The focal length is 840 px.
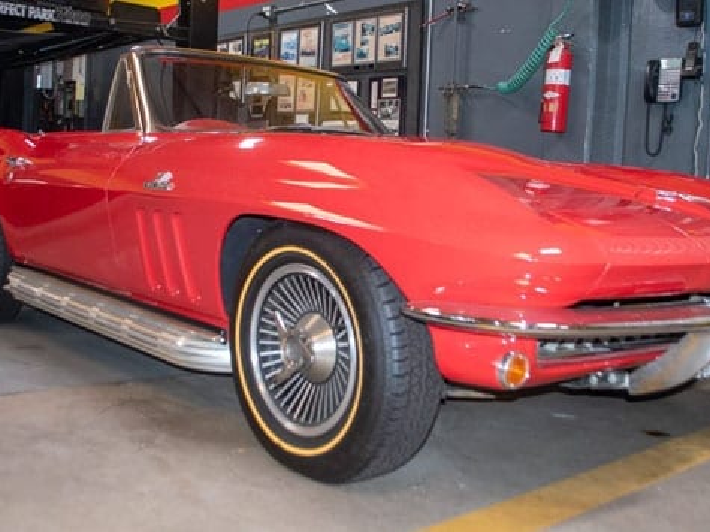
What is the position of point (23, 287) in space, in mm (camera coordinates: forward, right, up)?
(4114, -1599, -105)

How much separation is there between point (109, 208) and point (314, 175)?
1.24 m

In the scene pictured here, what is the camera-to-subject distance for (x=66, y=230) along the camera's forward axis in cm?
381

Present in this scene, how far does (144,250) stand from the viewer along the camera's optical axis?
3.23 meters

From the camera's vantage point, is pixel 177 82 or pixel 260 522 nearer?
pixel 260 522

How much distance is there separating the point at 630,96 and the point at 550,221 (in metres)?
3.74

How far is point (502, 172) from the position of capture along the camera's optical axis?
243 cm

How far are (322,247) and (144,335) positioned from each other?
3.23 ft

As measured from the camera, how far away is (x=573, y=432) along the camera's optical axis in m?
3.22

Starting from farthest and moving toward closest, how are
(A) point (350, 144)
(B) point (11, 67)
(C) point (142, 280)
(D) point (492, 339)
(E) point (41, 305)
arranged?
(B) point (11, 67) > (E) point (41, 305) > (C) point (142, 280) > (A) point (350, 144) > (D) point (492, 339)

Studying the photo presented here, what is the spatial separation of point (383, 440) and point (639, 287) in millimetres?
809

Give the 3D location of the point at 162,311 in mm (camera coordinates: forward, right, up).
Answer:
(3314, -753, -178)

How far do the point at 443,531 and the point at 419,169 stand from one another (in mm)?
978

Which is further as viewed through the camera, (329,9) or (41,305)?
(329,9)

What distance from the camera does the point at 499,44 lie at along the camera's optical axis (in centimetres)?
627

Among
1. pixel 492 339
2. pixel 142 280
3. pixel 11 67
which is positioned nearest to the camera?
pixel 492 339

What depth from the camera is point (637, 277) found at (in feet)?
6.99

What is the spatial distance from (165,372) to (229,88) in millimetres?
1338

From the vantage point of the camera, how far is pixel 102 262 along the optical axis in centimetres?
354

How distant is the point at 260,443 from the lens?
2764 millimetres

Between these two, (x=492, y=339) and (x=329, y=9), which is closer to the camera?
(x=492, y=339)

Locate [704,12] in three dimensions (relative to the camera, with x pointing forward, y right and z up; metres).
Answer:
(5.03, 2.12, 1.54)

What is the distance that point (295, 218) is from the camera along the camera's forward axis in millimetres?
2497
